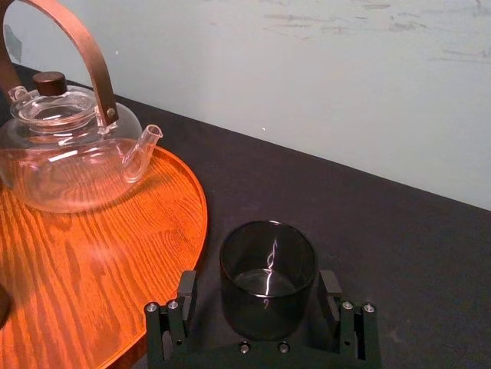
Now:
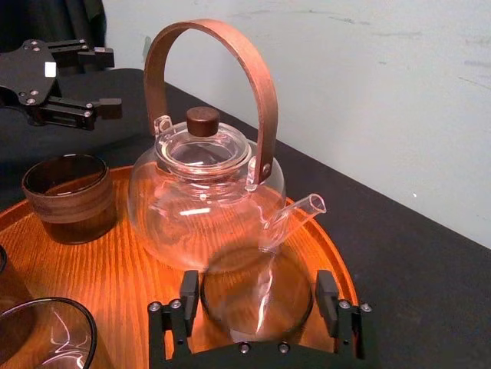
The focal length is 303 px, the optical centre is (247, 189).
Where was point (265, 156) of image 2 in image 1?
[106, 101]
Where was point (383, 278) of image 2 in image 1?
[236, 188]
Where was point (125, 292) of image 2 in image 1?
[13, 241]
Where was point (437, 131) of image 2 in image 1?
[263, 73]
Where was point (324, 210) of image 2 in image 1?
[160, 134]
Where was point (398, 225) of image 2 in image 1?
[252, 152]
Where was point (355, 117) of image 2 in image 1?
[207, 73]
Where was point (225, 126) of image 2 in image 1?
[76, 88]
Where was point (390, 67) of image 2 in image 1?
[218, 26]
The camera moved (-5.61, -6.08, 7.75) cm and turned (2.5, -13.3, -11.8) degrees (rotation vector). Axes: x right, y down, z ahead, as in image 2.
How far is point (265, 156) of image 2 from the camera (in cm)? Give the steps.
Match in image 1: (106, 101)
Lens distortion: small
With the camera's turn undone = (106, 101) rotated by (-2.5, 13.3, 11.8) degrees = (203, 103)
Shift in x = 203 - 265 = -62 px
Pixels from centre = 203 - 247 = -44 px
Depth = (focal length * move right - pixels from centre * move ahead) / shift = (303 * (-5.61) - (-44) * 7.75) / (-62) = (-1699.83 - (-341)) / (-62) = -1358.83 / (-62) = 21.9 cm
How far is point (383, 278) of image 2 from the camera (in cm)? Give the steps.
Match in image 1: (236, 188)
Lens distortion: small
With the camera's turn undone = (236, 188) rotated by (-2.5, 13.3, 11.8) degrees = (306, 206)
Shift in x = 306 - 383 = -77 px
Pixels from centre = 306 - 247 = 59 px
Depth = (focal length * move right - pixels from centre * move ahead) / shift = (303 * (-5.61) - 59 * 7.75) / (-77) = (-1699.83 - 457.25) / (-77) = -2157.08 / (-77) = 28.0 cm
